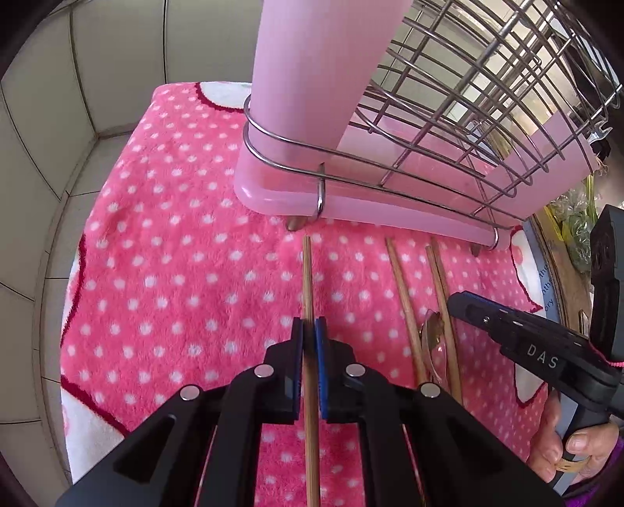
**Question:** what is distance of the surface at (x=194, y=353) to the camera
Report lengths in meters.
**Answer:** 0.115

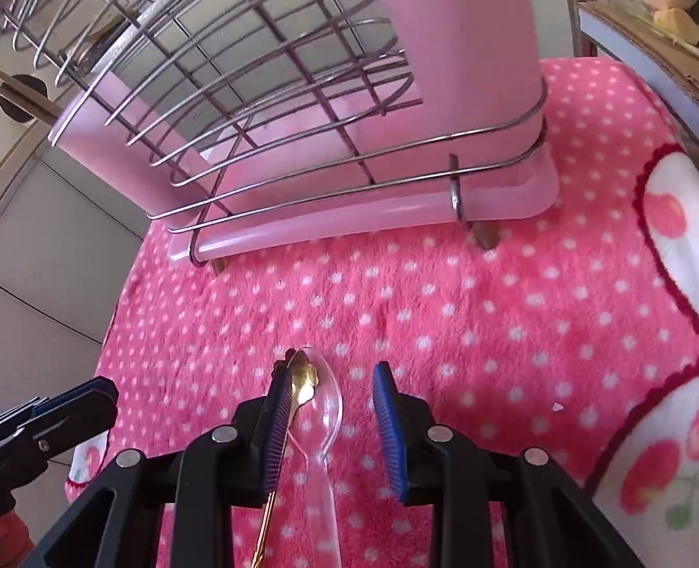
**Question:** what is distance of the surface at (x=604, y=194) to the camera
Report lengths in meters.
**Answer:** 0.134

